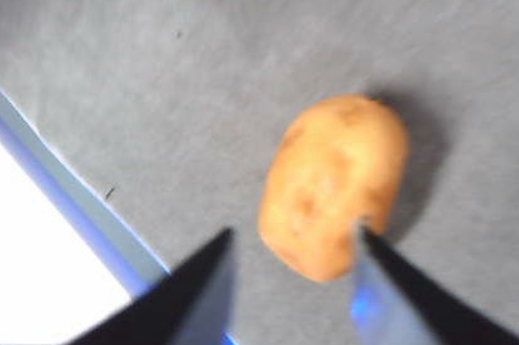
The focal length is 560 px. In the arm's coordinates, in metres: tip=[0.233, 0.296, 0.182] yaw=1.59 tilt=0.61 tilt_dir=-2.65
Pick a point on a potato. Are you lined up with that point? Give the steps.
Potato: at (337, 169)
Spot straight below the gripper: (397, 231)
Error right in the image ≈ -0.018 m
Error up in the image ≈ 0.027 m
Image right, in the arm's axes = (cos(yaw), sin(yaw)) = (cos(1.59), sin(1.59)) = (-0.019, 1.000)
Image up, in the arm's axes = (-sin(yaw), cos(yaw)) = (-1.000, -0.019)
Move = error right × image right + error up × image up = -0.018 × (-0.019, 1.000) + 0.027 × (-1.000, -0.019) = (-0.027, -0.019) m
Goal = tip + move = (0.233, 0.296) + (-0.027, -0.019) = (0.206, 0.277) m
Length of the move = √((-0.027)² + (-0.019)²) = 0.033 m
Lined up (within 0.02 m)? 0.033 ≥ 0.02, so no
